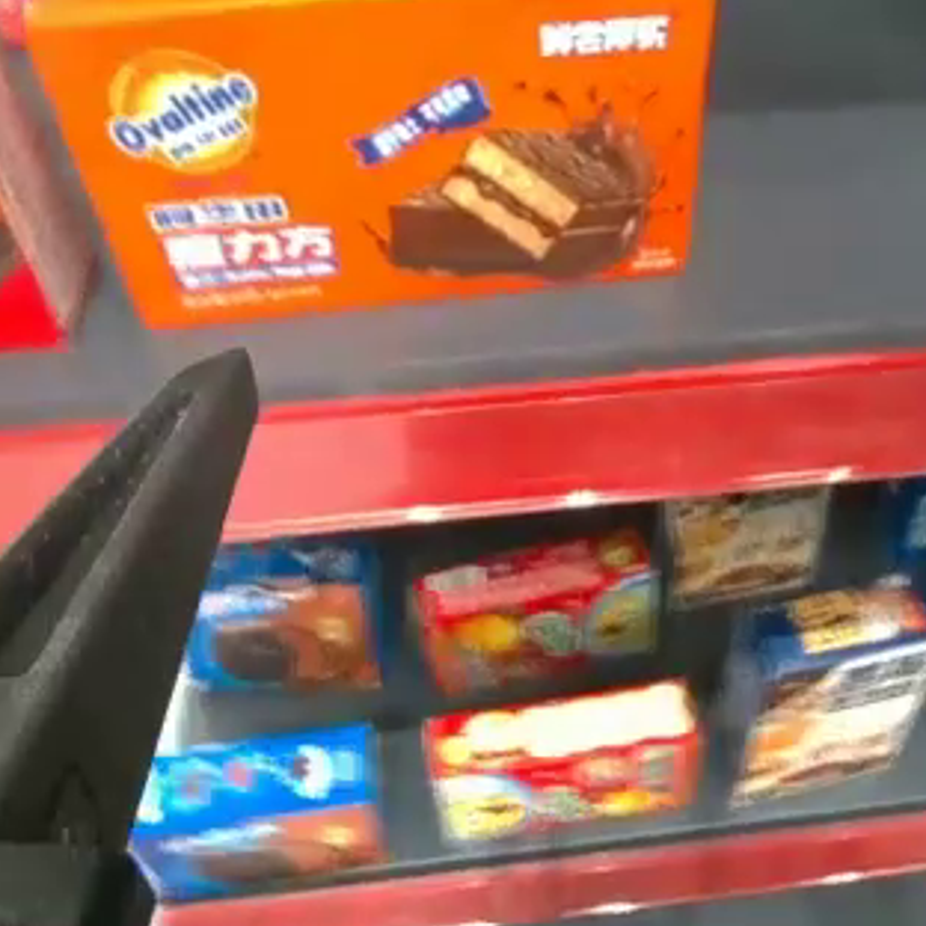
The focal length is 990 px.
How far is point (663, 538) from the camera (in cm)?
63.4
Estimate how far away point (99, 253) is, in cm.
31.0
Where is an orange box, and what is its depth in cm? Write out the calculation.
Pixel: (381, 114)
Edges: (70, 142), (701, 102)
Apparent span = sqrt((701 - 70)^2 + (142 - 102)^2) = 632 px
True span ≈ 16.3 cm
Distance from the camera = focal length * true span / apparent span = 990 * 16.3 / 632 = 25.5 cm
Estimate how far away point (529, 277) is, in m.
0.300
